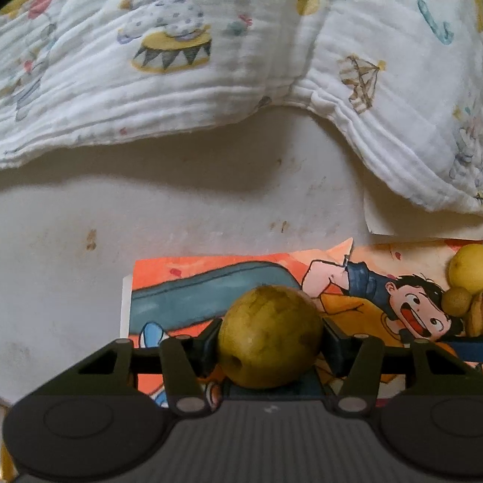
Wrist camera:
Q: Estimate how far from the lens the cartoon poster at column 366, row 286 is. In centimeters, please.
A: 21.5 centimeters
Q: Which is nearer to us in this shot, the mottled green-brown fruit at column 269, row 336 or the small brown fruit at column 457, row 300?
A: The mottled green-brown fruit
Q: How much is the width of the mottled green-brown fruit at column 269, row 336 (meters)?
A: 0.048 meters
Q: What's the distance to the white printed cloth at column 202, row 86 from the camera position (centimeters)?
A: 10.1 centimeters
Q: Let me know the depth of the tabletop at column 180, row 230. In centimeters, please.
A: 19.1 centimeters
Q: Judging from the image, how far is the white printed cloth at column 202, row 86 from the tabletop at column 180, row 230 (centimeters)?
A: 11.2 centimeters
